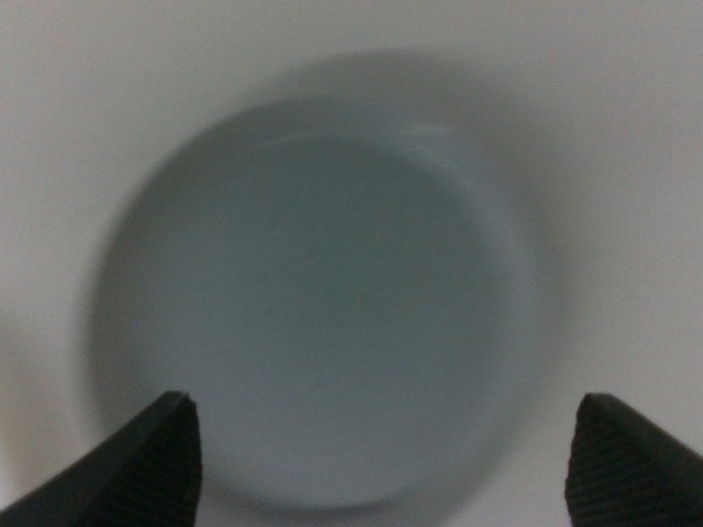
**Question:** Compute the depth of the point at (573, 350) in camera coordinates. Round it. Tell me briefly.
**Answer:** Estimated at 28 centimetres.

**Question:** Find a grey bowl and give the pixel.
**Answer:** (317, 300)

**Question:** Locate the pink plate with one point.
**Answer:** The camera can't see the pink plate from here.

